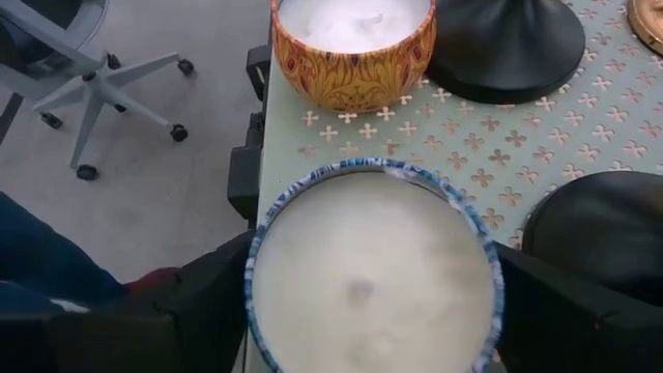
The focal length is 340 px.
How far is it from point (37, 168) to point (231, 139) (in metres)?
0.831

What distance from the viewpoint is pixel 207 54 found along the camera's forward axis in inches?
62.16

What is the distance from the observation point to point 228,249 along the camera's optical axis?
0.088 m

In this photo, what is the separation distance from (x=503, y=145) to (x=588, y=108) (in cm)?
3.9

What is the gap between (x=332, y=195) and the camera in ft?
0.283

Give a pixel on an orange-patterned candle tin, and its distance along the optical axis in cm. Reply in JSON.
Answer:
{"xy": [352, 47], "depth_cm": 11.4}

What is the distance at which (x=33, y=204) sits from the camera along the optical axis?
131.3 cm

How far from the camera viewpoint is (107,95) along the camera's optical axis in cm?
132.8

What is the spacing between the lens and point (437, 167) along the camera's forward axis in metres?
0.124

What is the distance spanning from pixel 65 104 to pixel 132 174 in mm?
444

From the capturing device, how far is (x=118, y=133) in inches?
55.95

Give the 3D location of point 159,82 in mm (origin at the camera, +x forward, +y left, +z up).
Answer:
(1529, 795, 486)

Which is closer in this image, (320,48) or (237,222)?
(320,48)

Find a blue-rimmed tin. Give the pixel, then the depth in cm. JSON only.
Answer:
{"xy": [374, 270], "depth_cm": 8.0}

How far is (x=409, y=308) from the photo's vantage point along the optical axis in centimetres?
7.7

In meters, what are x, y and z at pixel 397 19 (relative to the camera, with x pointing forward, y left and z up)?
(0.118, -0.023, 0.060)

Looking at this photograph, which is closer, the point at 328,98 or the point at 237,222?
the point at 328,98

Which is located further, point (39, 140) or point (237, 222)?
point (39, 140)

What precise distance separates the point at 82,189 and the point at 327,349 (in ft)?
5.219
